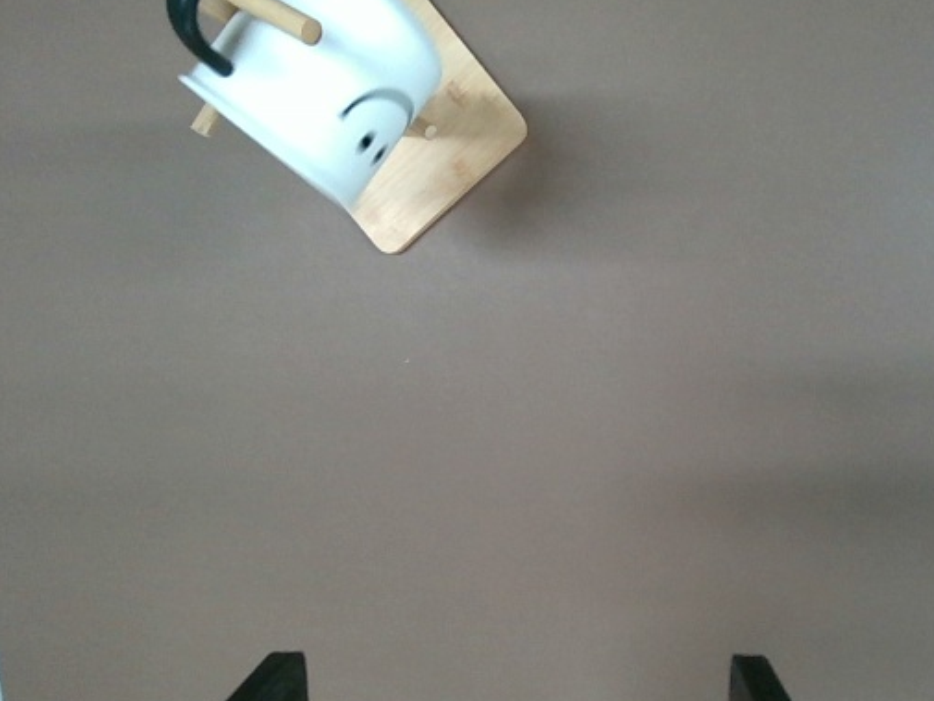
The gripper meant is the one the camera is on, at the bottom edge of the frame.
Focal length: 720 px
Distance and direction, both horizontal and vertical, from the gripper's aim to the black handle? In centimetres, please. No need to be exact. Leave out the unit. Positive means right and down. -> [-14, -21]
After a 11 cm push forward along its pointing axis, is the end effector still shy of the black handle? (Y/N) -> Y
